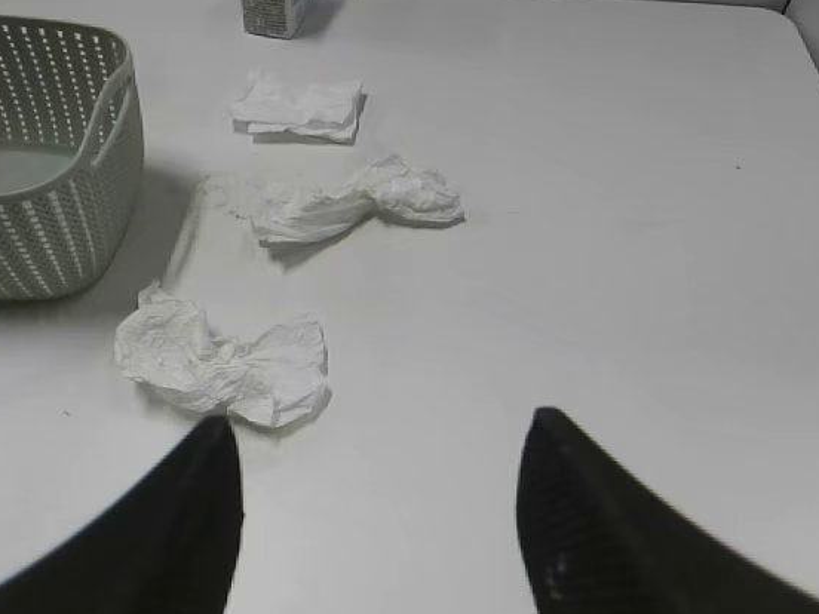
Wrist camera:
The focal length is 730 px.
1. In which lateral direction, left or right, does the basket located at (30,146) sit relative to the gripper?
left
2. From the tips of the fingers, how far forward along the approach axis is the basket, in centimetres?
about 38.0 centimetres
